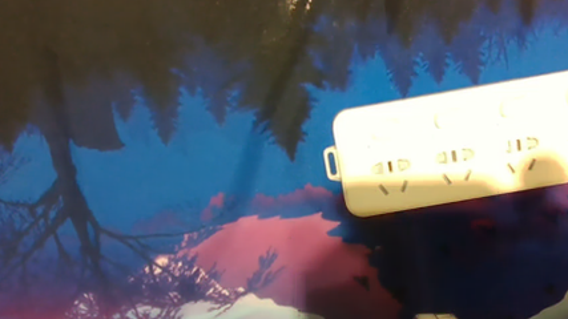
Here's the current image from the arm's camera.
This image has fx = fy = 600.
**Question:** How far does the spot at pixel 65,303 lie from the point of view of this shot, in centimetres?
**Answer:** 44.0 cm

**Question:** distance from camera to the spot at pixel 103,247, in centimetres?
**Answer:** 43.3 cm

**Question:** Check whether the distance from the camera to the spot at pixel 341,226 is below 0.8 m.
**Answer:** yep

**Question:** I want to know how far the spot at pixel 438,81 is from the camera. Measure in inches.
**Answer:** 15.9 in

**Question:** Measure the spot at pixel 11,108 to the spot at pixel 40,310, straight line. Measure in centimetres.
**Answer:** 14.3 cm

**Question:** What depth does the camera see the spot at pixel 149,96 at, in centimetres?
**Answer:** 41.7 cm

